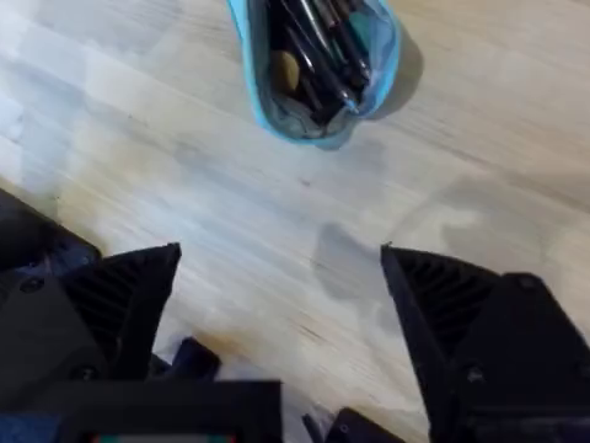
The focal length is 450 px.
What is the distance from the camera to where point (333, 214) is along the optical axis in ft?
1.352

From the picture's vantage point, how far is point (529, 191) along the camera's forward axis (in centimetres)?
36.6

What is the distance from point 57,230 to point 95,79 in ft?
0.569

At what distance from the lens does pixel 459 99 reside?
373 millimetres

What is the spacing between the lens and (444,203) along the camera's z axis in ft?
1.261

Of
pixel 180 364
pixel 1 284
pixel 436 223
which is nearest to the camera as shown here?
pixel 436 223

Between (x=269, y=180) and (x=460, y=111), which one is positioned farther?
(x=269, y=180)

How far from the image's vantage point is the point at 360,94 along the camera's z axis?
0.354m

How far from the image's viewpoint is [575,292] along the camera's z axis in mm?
364

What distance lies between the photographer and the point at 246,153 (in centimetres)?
43.0

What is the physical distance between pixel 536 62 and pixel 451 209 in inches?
5.13

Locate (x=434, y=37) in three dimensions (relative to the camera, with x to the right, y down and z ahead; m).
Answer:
(0.115, -0.152, 0.374)

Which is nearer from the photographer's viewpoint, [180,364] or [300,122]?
[300,122]

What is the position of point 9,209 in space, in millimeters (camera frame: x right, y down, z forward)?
(-327, -13, 501)

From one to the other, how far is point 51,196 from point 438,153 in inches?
16.46

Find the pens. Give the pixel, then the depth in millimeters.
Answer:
[310,52], 369 millimeters

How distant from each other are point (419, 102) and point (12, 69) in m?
0.452

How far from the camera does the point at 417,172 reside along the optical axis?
1.272 ft
